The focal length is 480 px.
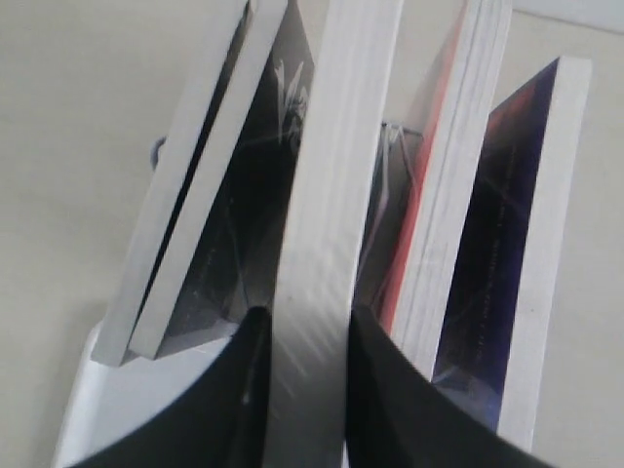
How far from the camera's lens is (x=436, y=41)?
0.39 m

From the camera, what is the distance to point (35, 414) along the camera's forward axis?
14.69 inches

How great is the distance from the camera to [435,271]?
0.16 meters

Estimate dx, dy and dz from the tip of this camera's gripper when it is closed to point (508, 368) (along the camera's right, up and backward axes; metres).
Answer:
(0.064, -0.018, -0.036)

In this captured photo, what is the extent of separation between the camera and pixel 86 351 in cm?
37.1

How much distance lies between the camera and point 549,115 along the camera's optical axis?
0.556 ft

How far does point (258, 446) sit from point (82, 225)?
0.37m

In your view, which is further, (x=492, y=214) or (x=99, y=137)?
(x=99, y=137)

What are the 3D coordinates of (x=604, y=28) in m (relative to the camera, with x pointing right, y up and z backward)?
(0.231, 0.146, -0.382)

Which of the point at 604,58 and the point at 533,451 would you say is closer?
the point at 533,451

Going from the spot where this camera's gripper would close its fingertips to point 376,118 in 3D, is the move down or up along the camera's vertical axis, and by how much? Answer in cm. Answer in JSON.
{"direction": "up", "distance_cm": 5.2}

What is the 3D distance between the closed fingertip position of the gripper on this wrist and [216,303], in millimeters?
100

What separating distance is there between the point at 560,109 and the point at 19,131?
0.41 metres

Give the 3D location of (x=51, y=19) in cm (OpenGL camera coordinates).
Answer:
(-22.4, 16.8, -41.9)

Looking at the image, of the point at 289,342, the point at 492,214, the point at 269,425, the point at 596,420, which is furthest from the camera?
the point at 596,420

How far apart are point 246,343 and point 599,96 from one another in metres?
0.39

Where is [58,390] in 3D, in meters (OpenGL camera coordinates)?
(-0.194, -0.136, -0.374)

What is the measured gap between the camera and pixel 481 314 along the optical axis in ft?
0.61

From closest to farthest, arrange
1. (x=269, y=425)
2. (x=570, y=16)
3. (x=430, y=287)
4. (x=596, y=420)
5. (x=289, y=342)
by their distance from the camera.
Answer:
1. (x=269, y=425)
2. (x=289, y=342)
3. (x=430, y=287)
4. (x=596, y=420)
5. (x=570, y=16)

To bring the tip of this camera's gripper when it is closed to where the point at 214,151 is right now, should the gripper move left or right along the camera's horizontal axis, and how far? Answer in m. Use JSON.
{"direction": "left", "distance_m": 0.034}

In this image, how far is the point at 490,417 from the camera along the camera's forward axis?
16.1 cm

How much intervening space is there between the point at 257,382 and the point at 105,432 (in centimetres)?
34.5

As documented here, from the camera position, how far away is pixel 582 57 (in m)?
0.38

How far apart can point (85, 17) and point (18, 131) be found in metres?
0.11

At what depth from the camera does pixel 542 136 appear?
169 mm

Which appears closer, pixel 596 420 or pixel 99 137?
pixel 596 420

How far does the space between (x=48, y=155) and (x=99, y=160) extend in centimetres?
4.4
